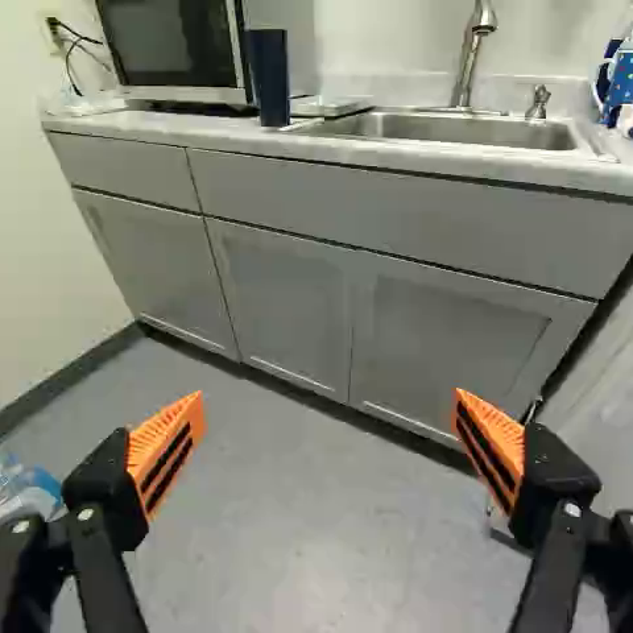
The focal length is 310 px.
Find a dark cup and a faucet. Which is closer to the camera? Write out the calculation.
Dark cup: pixel (271, 78), depth ≈ 61.2 cm
Faucet: pixel (471, 54), depth ≈ 71.1 cm
Compare the depths: 61.2 < 71.1
Answer: dark cup
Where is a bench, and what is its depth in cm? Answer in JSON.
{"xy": [420, 158], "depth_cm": 49.9}
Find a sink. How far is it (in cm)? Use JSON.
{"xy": [459, 129], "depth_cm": 79.3}
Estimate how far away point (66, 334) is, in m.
1.093
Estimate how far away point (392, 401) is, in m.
0.844
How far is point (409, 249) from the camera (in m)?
0.587
